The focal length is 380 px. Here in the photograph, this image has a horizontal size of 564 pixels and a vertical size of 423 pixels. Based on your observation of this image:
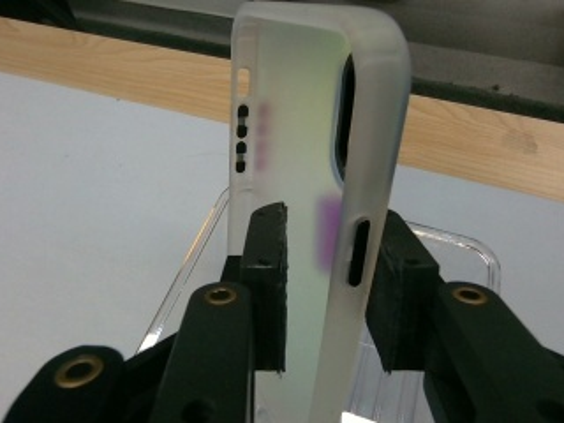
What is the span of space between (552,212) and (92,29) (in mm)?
1623

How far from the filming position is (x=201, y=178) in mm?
244

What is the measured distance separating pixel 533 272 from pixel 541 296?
14 mm

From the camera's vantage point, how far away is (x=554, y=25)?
4.451ft

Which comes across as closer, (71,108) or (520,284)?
(520,284)

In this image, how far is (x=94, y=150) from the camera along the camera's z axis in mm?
263

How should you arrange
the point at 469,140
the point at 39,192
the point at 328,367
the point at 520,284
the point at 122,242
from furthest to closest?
the point at 469,140
the point at 39,192
the point at 122,242
the point at 520,284
the point at 328,367

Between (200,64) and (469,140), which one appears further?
(200,64)

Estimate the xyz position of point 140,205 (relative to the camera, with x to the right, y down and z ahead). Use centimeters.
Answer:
(-8.7, -0.4, 23.5)

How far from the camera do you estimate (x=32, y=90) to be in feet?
0.99

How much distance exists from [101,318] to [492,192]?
0.23 meters

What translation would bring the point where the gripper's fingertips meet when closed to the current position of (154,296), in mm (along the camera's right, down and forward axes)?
(-77, 38, 89)

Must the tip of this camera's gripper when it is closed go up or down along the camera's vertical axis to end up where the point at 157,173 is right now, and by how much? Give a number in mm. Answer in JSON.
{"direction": "up", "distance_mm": 31}

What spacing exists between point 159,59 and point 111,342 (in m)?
0.27

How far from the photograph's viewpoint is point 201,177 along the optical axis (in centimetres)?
24.6

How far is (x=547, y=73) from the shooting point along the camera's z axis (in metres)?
1.21

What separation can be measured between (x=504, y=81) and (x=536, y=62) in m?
0.16

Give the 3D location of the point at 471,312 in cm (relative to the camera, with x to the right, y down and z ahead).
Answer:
(3.1, 1.6, 6.1)

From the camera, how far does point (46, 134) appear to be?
0.27 metres

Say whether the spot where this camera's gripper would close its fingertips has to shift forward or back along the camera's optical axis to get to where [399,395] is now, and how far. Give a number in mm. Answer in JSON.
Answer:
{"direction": "forward", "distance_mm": 54}

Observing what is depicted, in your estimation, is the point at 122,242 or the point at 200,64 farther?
the point at 200,64

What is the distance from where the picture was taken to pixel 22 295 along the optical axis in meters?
0.20

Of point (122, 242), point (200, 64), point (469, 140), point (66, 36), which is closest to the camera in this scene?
point (122, 242)

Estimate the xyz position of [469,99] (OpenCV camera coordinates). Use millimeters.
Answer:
(577, -344, 1160)

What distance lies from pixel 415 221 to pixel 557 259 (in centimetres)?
7.7

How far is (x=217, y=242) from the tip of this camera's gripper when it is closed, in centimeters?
11.6

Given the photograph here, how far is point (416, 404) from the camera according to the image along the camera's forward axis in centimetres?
16.4
